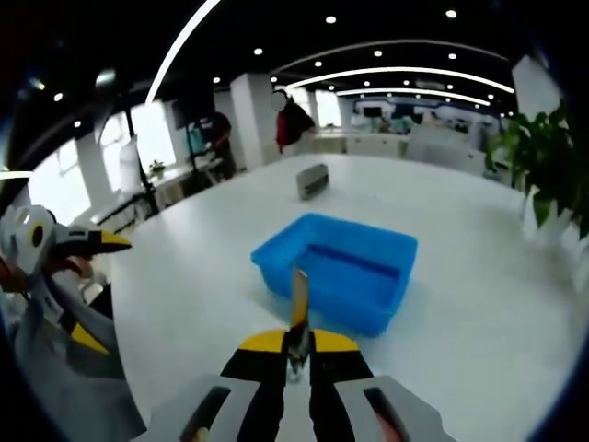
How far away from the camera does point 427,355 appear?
0.131m

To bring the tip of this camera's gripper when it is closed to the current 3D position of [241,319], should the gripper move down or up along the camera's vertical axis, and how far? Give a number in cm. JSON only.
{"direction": "down", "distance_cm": 4.0}

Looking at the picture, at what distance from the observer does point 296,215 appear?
1.396ft

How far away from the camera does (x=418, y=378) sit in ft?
0.377

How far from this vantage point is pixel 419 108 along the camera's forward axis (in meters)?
3.567

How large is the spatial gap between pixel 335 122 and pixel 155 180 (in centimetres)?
508.4

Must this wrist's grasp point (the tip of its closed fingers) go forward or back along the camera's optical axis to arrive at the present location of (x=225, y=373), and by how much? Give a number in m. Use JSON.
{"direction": "back", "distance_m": 0.069}

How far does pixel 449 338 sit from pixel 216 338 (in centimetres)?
25.8

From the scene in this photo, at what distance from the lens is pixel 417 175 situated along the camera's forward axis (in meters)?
0.608

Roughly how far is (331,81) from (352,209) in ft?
18.999

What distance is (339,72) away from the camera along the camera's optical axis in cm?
340.9

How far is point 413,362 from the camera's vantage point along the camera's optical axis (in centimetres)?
13.1

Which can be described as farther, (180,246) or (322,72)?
(322,72)

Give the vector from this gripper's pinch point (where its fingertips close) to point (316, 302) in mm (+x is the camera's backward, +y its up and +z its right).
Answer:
(-71, -11, 16)

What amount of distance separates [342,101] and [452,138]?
199.43 inches

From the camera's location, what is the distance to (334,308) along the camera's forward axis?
181 mm

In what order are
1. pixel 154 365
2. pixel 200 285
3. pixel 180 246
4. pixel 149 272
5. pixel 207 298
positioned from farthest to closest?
pixel 180 246, pixel 149 272, pixel 200 285, pixel 207 298, pixel 154 365

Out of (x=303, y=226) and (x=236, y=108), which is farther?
(x=236, y=108)

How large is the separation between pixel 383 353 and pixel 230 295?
0.660 feet

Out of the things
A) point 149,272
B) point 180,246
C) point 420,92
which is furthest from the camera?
point 420,92

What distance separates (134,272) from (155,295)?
0.137m

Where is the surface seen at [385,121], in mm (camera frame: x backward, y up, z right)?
(-4205, 3008, 2342)

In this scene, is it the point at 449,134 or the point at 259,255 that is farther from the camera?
the point at 449,134

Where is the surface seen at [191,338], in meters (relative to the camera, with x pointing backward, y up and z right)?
(-0.185, -0.125, -0.126)

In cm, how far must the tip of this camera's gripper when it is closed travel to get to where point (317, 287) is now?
5.9

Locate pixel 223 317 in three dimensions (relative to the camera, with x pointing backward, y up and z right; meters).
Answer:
(-0.213, -0.103, -0.092)

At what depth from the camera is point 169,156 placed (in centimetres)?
345.4
